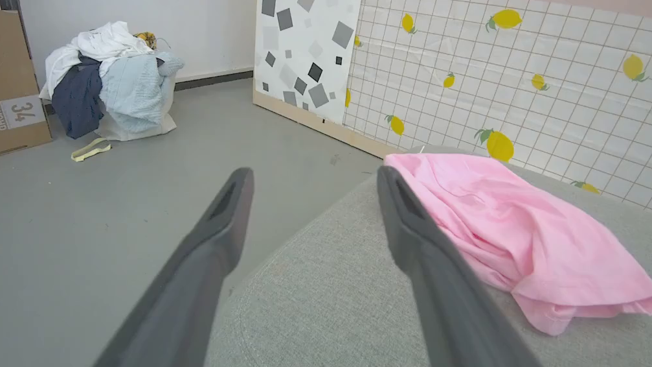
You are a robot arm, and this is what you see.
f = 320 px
The distance between the lens and the surface at <460, 51> is 0.91 m.
The depth gap between the surface at <37, 278> and the farther surface at <438, 130> is 0.39 m.
Of the surface at <309, 295> and the surface at <355, 65>, the one sitting further away is the surface at <355, 65>.
The camera's distance to the surface at <110, 213> comes out to 0.83 m.
